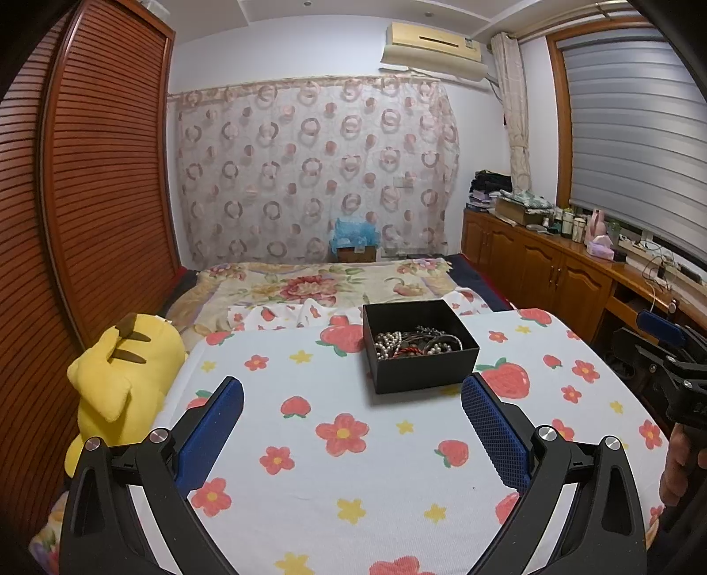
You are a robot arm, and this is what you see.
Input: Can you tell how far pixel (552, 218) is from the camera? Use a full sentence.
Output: The range from the camera to pixel (552, 218) is 4.8 feet.
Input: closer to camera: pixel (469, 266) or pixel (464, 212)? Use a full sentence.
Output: When pixel (469, 266) and pixel (464, 212) are compared by distance to the camera, the closer is pixel (469, 266).
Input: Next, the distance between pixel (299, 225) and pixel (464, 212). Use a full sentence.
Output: Between pixel (299, 225) and pixel (464, 212), the distance is 4.7 feet.
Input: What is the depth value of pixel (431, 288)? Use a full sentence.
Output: Measured from the camera, pixel (431, 288) is 4.1 feet away.
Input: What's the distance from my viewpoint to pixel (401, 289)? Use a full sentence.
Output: Looking through the camera, pixel (401, 289) is about 4.1 feet away.
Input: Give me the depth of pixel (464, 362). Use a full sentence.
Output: The camera is separated from pixel (464, 362) by 1.0 feet.
